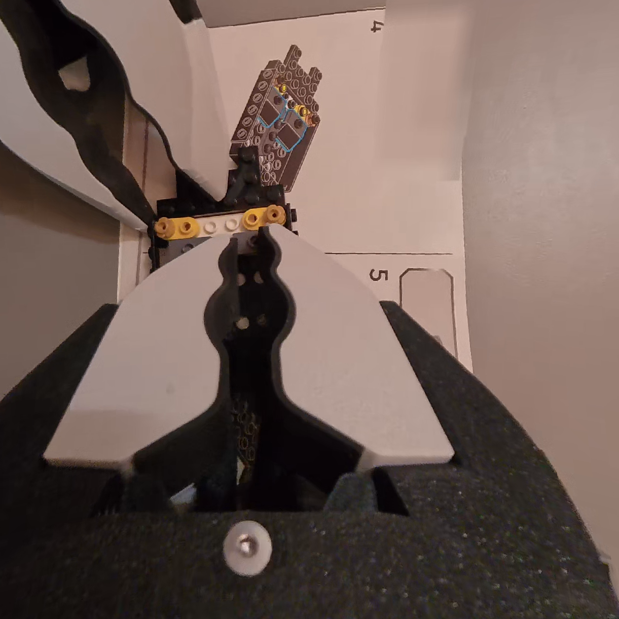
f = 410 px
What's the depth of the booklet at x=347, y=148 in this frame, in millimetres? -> 152
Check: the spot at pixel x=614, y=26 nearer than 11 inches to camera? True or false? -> true
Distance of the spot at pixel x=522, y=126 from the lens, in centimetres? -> 15.2
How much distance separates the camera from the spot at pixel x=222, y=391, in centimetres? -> 7.5
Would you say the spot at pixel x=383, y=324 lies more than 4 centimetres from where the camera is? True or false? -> true
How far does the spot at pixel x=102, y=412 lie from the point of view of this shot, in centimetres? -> 6.8
